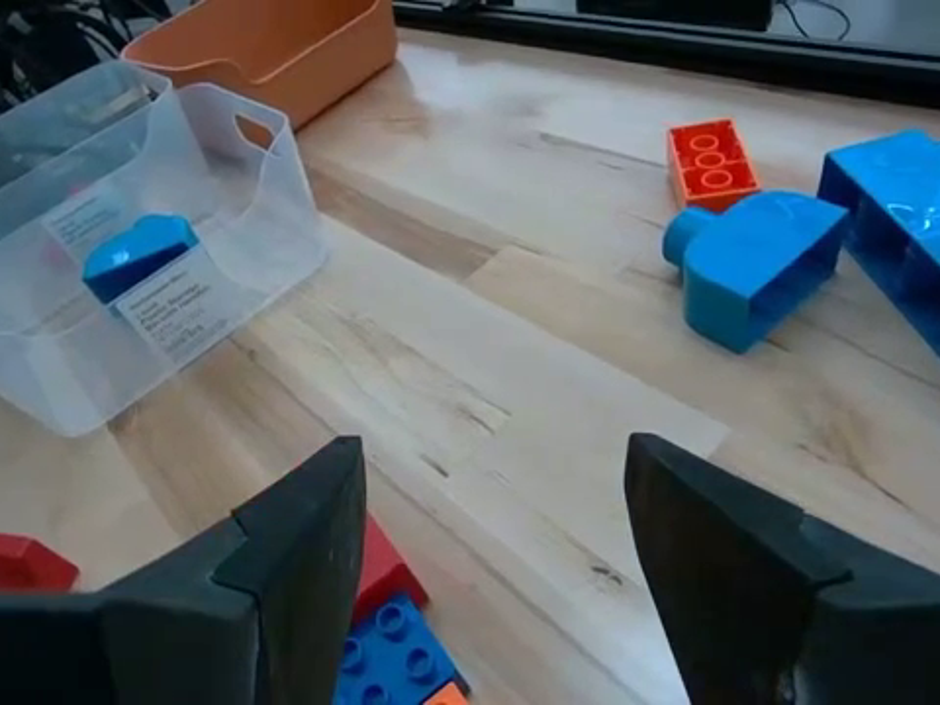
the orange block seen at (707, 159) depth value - 31.0 centimeters
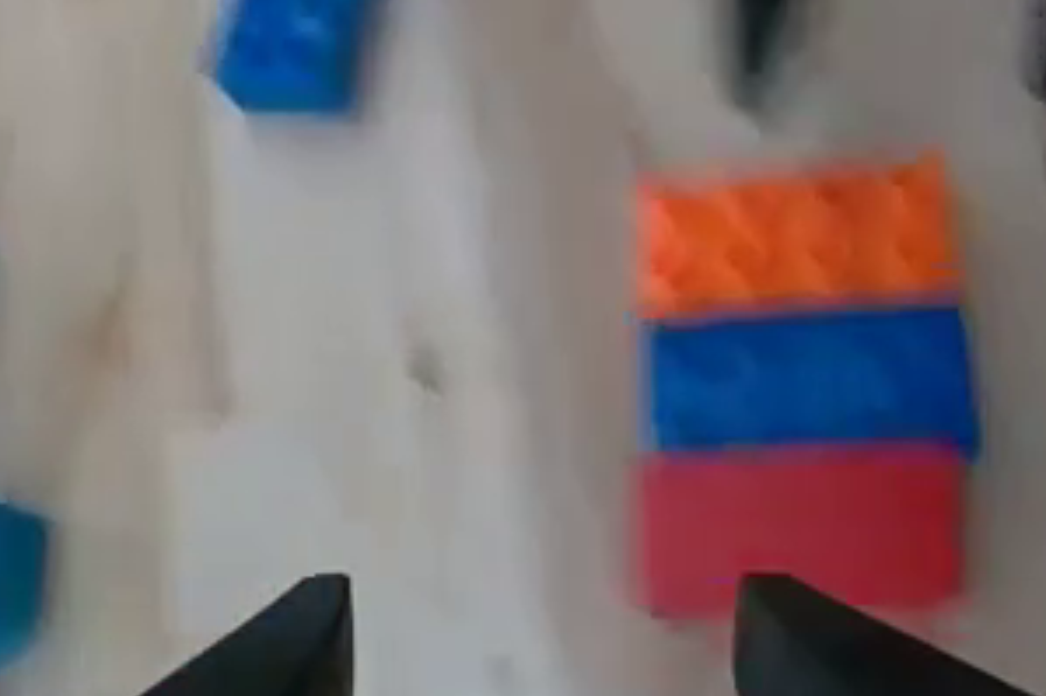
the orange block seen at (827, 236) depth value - 23.7 centimeters
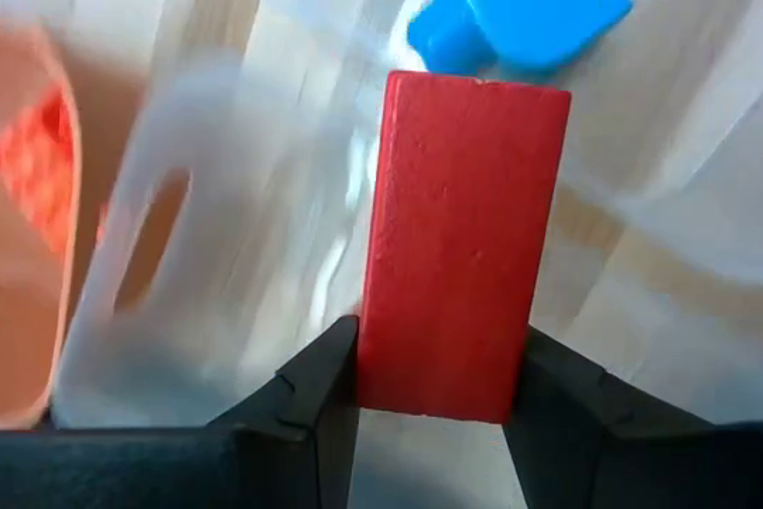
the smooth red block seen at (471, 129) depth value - 7.6 centimeters
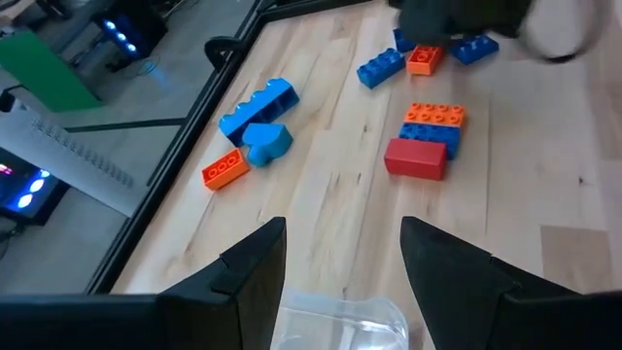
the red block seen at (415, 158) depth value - 33.3 centimeters
